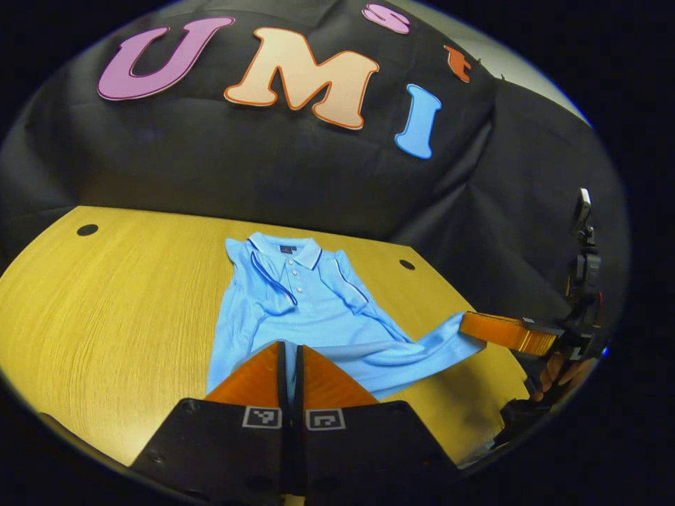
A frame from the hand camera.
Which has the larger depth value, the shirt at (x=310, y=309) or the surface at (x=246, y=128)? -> the surface at (x=246, y=128)
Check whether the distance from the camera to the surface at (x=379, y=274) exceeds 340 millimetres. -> yes
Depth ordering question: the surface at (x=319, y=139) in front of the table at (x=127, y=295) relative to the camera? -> no
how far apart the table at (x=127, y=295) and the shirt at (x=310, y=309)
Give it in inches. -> about 10.2 inches
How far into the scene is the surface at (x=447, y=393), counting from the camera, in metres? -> about 0.237 metres
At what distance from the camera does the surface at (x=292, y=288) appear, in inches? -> about 13.2 inches
